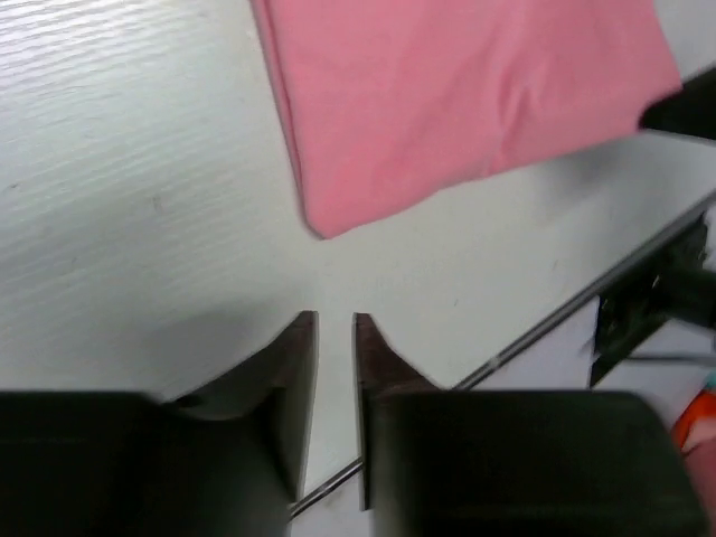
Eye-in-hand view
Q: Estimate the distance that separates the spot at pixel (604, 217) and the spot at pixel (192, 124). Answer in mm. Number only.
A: 346
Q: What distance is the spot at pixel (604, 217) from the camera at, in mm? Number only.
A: 377
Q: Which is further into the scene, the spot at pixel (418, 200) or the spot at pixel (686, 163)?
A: spot at pixel (686, 163)
